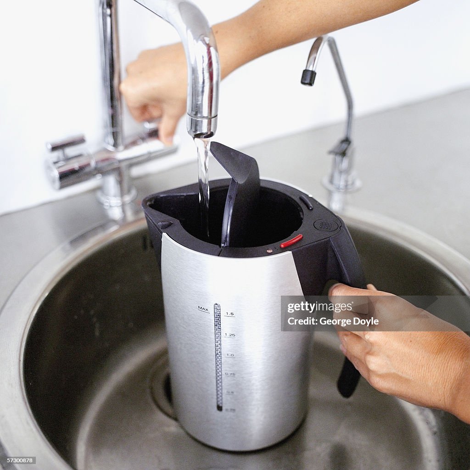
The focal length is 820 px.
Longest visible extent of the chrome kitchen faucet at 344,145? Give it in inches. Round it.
9 inches
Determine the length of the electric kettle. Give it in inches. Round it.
11 inches
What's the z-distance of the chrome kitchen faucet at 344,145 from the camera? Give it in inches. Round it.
41 inches
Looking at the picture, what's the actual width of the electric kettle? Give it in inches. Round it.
7 inches
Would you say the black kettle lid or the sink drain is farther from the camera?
The sink drain
